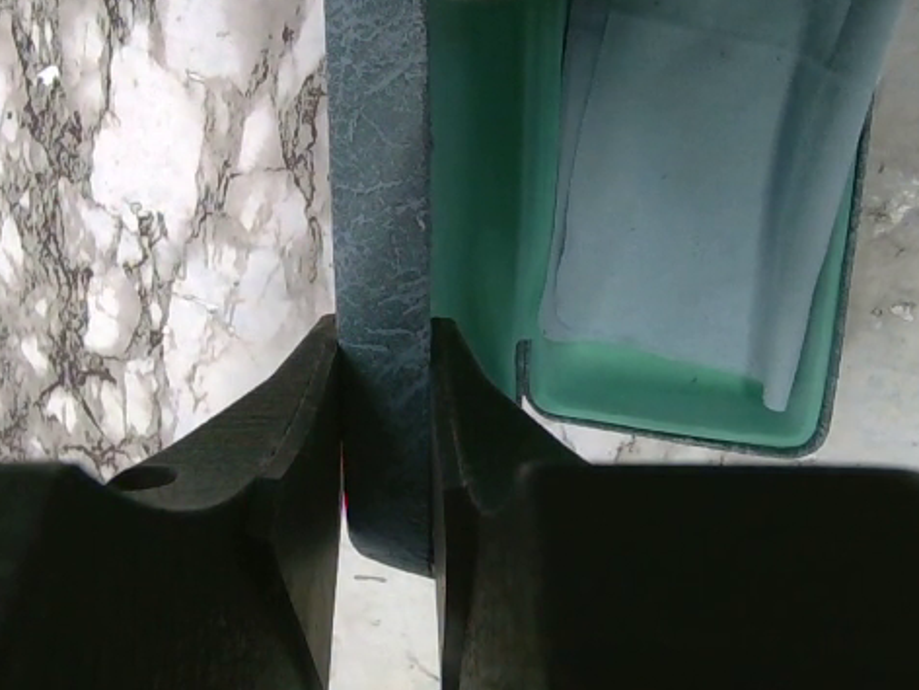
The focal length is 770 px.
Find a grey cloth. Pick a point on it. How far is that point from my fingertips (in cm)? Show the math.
Where the fingertips would meet: at (390, 334), depth ~ 14.9 cm
Grey cloth: at (719, 96), depth ~ 16.3 cm
Ahead = object depth - fingertip depth = 16.3 - 14.9 = 1.4 cm
Right of the fingertips ~ 7.0 cm
Down from the fingertips ~ -4.9 cm
Total distance = sqrt(ahead**2 + right**2 + down**2) = sqrt(1.4**2 + 7.0**2 + (-4.9)**2) = 8.7 cm
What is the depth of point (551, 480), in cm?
3.3
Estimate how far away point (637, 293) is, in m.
0.182
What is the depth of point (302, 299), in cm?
23.6
